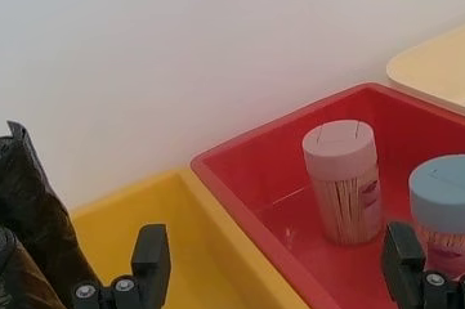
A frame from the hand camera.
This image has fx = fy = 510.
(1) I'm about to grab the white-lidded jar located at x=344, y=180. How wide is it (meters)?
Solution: 0.047
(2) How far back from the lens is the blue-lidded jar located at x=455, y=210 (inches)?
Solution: 10.4
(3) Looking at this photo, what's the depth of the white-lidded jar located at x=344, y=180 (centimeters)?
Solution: 34.7
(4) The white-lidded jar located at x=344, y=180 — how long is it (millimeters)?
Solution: 91
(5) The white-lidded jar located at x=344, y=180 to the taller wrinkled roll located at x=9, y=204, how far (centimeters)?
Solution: 20.4
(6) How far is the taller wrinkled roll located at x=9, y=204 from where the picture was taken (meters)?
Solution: 0.246
